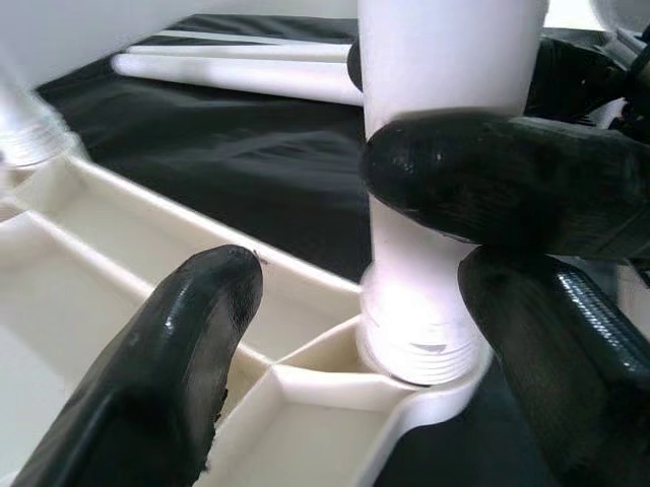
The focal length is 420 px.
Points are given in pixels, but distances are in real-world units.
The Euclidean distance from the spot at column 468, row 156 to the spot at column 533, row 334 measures 0.032 metres.
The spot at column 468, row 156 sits 0.070 metres from the camera.
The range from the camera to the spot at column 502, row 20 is 0.078 metres.
